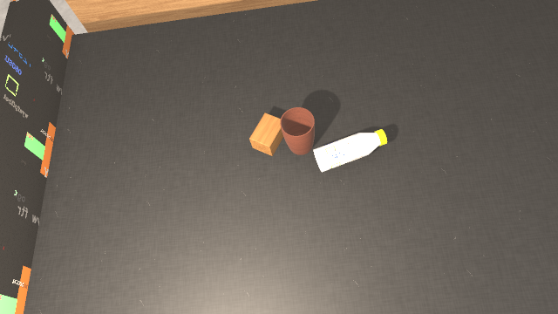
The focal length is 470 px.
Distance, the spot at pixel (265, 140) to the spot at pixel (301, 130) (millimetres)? 81
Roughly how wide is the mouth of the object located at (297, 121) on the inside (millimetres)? 59
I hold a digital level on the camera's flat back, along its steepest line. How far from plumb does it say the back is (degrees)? 62
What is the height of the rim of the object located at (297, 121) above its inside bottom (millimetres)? 80
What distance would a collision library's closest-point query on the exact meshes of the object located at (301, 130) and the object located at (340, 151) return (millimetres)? 10
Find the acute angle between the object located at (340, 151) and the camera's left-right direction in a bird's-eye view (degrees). 19
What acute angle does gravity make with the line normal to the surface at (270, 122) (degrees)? 0
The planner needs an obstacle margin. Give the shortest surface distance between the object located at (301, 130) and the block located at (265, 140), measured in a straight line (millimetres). 10
